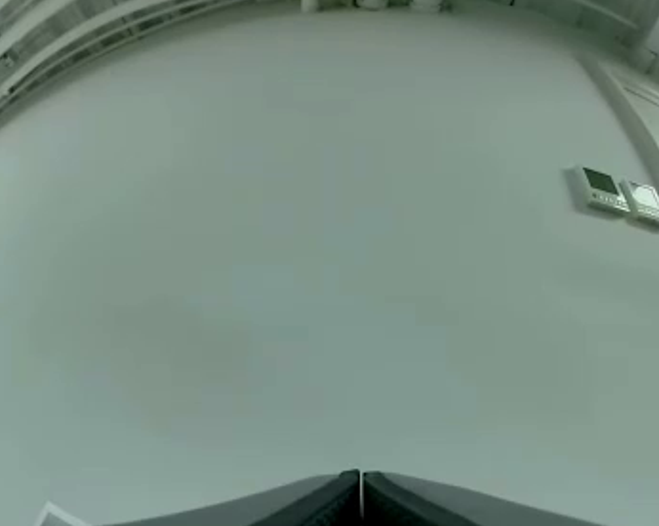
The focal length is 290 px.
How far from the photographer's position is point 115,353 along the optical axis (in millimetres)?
311

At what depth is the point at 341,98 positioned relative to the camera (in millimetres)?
521

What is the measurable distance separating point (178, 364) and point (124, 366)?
0.080m

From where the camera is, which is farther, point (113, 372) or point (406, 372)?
point (113, 372)

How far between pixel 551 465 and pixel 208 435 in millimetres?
371

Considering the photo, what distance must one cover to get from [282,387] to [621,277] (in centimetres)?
49.1

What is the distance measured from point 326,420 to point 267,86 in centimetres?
61.9

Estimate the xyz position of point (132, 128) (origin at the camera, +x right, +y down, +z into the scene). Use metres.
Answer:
(-0.433, -0.310, 0.573)

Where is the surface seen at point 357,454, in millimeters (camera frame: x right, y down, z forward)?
(24, 182, 235)

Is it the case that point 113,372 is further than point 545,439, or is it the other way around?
point 113,372

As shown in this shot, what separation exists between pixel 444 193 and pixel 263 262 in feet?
0.857

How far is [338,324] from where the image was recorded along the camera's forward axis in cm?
30.4

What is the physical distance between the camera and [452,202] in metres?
0.378

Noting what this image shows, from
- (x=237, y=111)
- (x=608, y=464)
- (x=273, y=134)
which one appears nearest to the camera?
(x=608, y=464)

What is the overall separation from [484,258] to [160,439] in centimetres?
43.7

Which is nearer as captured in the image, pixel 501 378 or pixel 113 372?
pixel 501 378

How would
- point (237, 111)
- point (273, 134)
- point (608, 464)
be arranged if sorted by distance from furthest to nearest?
1. point (237, 111)
2. point (273, 134)
3. point (608, 464)

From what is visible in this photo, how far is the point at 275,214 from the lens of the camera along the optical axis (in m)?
0.389

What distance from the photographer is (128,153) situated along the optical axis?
0.523m

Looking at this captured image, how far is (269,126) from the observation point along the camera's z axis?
0.492 metres

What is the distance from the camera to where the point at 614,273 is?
12.03 inches

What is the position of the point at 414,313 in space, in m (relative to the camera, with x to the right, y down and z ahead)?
(0.093, 0.054, 0.303)

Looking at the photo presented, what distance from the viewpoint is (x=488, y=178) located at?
1.313 ft
